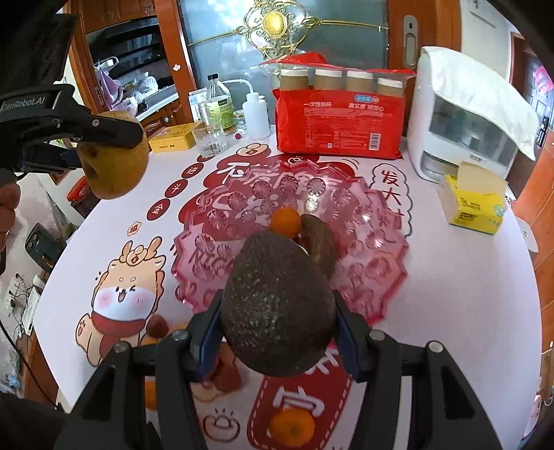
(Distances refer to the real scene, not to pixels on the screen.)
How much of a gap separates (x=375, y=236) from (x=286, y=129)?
0.300m

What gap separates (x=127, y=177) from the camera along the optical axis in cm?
12.1

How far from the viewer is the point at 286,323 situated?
8.1 cm

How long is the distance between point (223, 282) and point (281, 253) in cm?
16.7

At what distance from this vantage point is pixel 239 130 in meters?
0.556

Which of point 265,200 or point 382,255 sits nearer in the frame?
point 382,255

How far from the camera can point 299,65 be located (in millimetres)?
312

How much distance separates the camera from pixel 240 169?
1.459 ft

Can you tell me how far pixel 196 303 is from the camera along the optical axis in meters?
0.194

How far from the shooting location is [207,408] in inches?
6.99

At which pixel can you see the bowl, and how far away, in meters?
(374, 242), 0.246 meters

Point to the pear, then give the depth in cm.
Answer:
(118, 172), 11.1 cm

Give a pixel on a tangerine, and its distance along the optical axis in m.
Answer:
(286, 222), 0.283 m

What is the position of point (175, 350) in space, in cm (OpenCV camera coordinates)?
(-3.8, 4.2, 6.5)

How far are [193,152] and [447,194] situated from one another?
0.633m

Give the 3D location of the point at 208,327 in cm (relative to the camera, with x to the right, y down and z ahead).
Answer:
(-3.0, 3.9, 8.3)

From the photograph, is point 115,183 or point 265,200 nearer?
point 115,183

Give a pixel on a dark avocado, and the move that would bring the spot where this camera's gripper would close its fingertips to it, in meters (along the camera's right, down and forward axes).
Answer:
[274,277], offset (-0.003, -0.019, -0.038)

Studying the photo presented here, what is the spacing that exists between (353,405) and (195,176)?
515 millimetres

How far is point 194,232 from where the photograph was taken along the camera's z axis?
0.262 meters

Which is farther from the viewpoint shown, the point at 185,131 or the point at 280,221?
the point at 185,131
